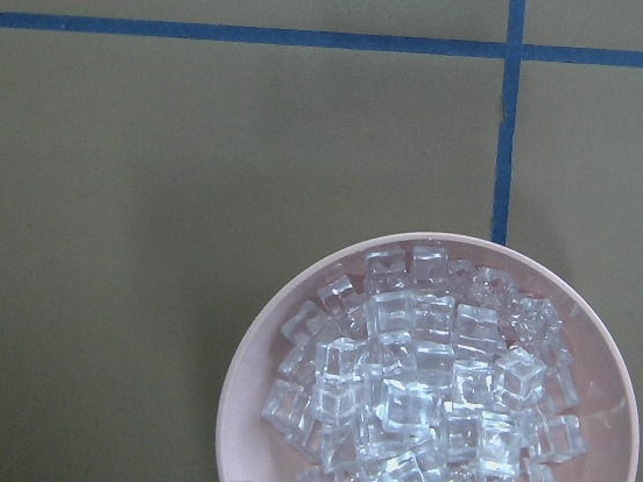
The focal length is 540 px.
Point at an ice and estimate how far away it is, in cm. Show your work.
Pixel: (499, 449)
Edge pixels: (478, 443), (520, 445)
Span in pixels = sqrt((520 - 478)**2 + (445 - 443)**2) = 42 px
Physical span ~ 2.2 cm
Depth = focal length * physical span / span in pixels = 540 * 2.2 / 42 = 28.3 cm
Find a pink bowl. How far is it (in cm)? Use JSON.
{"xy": [252, 453], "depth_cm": 28.6}
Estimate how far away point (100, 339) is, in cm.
35.7
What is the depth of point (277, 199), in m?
0.35
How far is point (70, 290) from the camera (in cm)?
35.6
